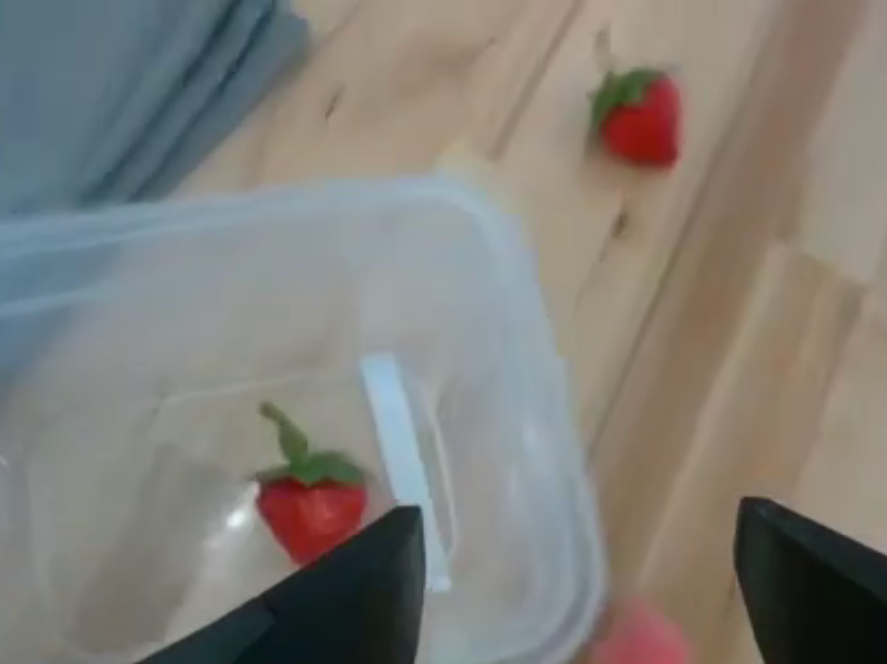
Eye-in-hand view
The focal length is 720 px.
In this image, the depth of the red strawberry at <634, 99> is roughly twenty-six centimetres.
The true width of the red strawberry at <634, 99> is three centimetres.
